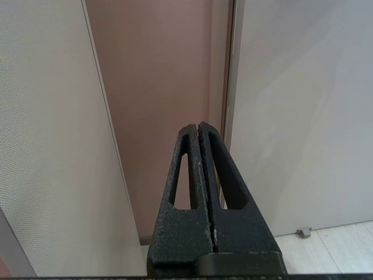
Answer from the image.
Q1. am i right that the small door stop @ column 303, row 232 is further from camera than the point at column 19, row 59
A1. Yes.

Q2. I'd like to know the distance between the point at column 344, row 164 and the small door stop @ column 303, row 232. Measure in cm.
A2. 32.4 cm.

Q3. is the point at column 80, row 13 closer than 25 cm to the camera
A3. No.

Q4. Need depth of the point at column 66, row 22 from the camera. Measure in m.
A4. 0.326 m.

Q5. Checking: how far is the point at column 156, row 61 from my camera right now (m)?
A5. 0.593 m.

